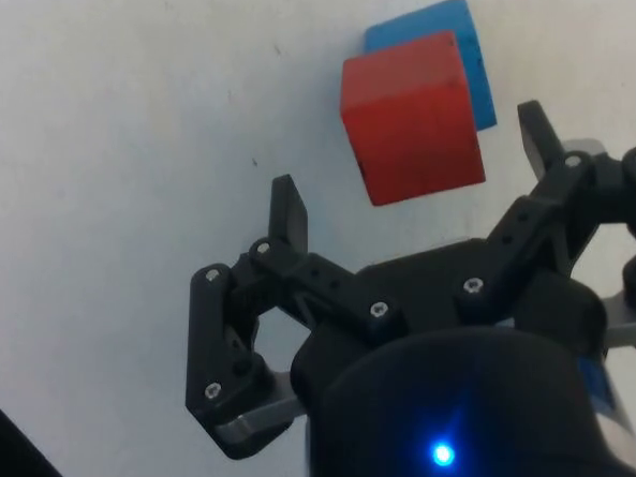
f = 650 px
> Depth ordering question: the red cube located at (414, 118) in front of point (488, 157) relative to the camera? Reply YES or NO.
YES.
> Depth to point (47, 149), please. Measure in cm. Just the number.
39.1
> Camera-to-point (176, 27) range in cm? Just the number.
34.0
